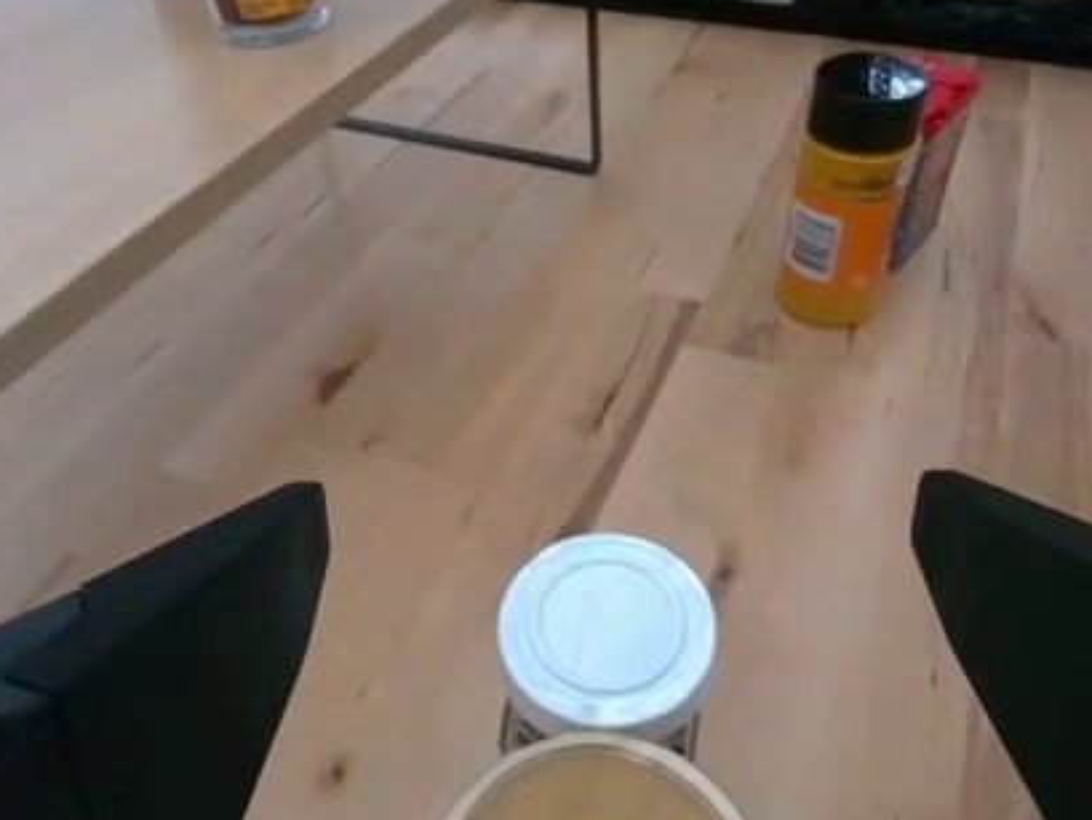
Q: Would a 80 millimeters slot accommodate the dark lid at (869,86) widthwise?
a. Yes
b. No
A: a.
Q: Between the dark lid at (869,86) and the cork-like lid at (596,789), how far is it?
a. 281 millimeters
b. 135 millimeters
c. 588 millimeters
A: a.
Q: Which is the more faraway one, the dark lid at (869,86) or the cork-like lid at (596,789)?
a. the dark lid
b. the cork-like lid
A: a.
